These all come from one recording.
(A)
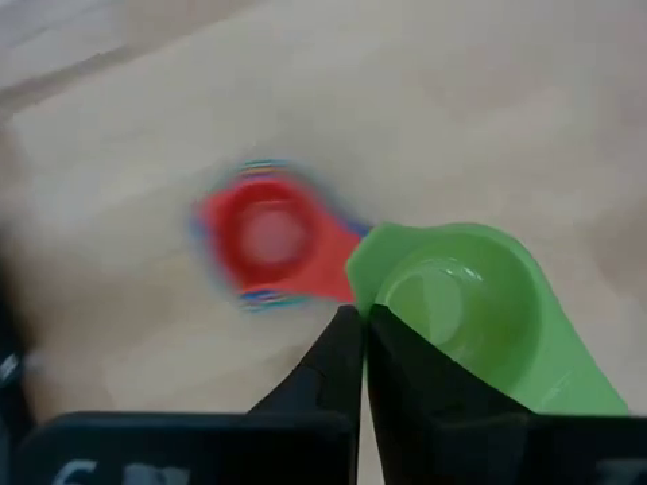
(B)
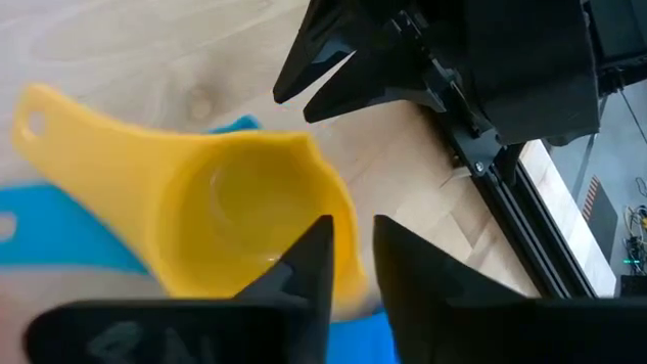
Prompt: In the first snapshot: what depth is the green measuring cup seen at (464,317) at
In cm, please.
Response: roughly 13.0 cm

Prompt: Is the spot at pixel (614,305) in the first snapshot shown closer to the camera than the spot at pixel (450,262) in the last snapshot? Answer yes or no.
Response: no

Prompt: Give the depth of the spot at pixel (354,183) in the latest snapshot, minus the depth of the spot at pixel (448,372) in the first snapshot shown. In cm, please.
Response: 20.4 cm

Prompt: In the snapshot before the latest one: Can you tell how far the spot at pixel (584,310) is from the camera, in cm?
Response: roughly 29.6 cm

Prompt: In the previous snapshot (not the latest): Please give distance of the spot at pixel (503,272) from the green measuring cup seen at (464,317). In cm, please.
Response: roughly 1.7 cm

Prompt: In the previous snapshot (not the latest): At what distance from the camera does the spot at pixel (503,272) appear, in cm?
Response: roughly 12.5 cm

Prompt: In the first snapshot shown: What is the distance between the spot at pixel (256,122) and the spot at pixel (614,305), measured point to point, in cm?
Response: roughly 27.7 cm

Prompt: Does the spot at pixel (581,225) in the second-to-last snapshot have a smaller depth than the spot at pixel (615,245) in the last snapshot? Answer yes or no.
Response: yes

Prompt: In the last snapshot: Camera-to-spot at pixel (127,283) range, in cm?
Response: roughly 17.5 cm

